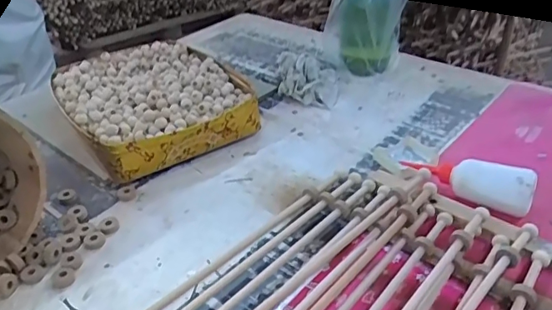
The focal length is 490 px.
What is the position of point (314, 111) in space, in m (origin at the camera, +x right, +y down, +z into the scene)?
(0.071, -0.081, 0.906)

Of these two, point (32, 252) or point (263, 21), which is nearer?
point (32, 252)

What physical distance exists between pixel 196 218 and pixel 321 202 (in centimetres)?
17.1

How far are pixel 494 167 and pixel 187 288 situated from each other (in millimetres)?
422

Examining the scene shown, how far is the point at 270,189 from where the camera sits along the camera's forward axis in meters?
0.721

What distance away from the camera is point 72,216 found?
2.206ft

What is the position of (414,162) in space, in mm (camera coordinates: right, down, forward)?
(210, 11, 745)

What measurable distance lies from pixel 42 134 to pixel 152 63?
246 mm

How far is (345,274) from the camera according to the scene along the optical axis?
22.24 inches

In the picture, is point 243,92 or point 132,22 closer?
point 243,92

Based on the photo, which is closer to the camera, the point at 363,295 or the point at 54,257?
the point at 363,295

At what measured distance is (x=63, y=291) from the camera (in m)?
0.576

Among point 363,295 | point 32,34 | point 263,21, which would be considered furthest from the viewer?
point 32,34

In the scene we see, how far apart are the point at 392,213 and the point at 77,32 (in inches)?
90.72

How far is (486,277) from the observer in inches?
20.93

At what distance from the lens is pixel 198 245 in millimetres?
629

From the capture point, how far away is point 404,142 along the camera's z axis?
80.1 cm

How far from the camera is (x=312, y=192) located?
26.79 inches

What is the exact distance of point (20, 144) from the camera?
60.2 cm

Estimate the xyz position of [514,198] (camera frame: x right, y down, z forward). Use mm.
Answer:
(307, 56, 632)

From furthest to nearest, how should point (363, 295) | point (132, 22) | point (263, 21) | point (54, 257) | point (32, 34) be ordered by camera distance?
point (132, 22) > point (32, 34) > point (263, 21) > point (54, 257) > point (363, 295)

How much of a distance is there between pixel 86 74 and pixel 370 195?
57.6 cm

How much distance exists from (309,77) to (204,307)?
0.526 m
